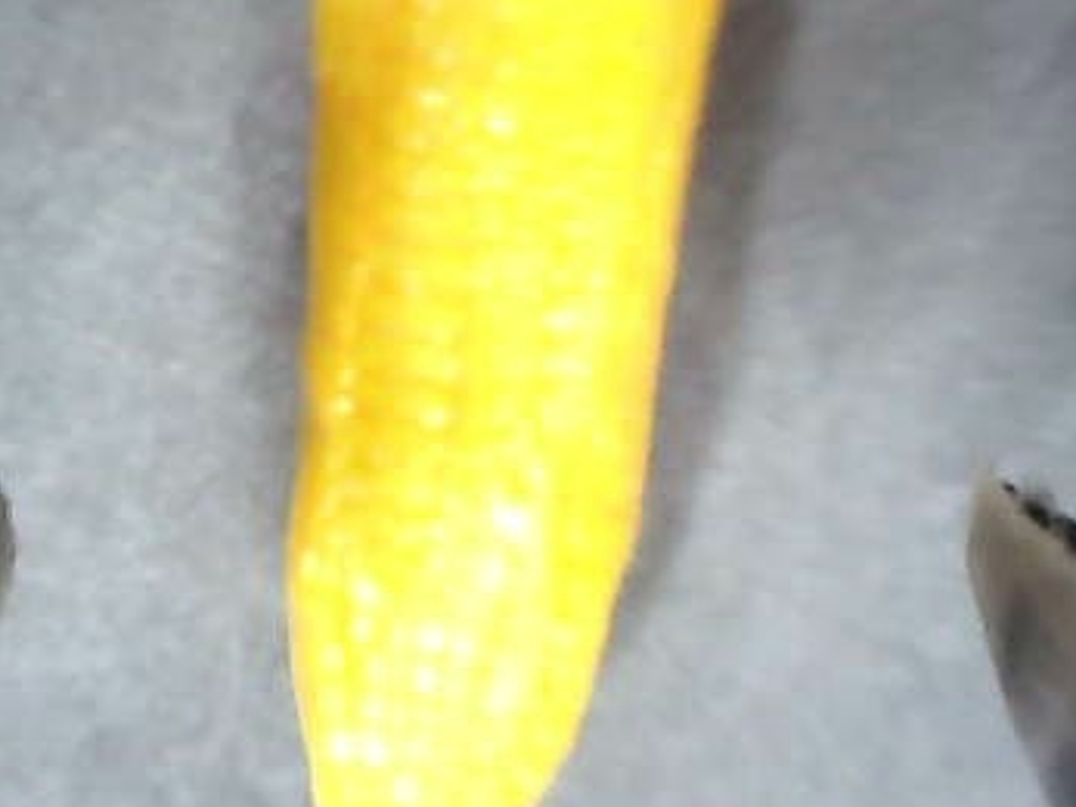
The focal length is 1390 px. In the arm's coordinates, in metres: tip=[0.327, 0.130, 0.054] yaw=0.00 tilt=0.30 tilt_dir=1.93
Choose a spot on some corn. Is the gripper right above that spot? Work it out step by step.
Corn: at (500, 200)
Going straight down, the gripper lands at: (523, 490)
Offset right in the image ≈ -0.003 m
Offset up in the image ≈ 0.029 m
Image right, in the arm's axes = (cos(yaw), sin(yaw)) = (cos(0.00), sin(0.00)) = (1.000, 0.000)
Image up, in the arm's axes = (-sin(yaw), cos(yaw)) = (0.000, 1.000)
Move = offset right × image right + offset up × image up = -0.003 × (1.000, 0.000) + 0.029 × (0.000, 1.000) = (-0.003, 0.029) m
New position = tip + move = (0.327, 0.130) + (-0.003, 0.029) = (0.324, 0.159) m
Distance to move = √((-0.003)² + 0.029²) = 0.029 m
Lined up (within 0.02 m)? 0.029 ≥ 0.02, so no
